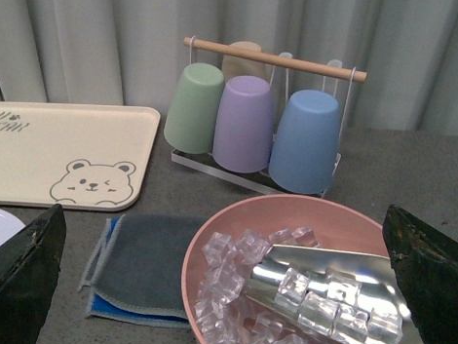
> In the wrist camera image, what side-to-side and up-down translation aligns the tool tip with the metal scoop located at (x=331, y=274), in cm?
11.2 cm to the right, 19.3 cm down.
> How far back from the lens is the rack located at (x=278, y=59), in cm?
51.3 cm.
> After going 9.6 cm forward, am I still short of the metal scoop located at (x=331, y=274)?
Yep.
> Left of the end effector or right of it, where's the rack located at (x=278, y=59)?
Right.
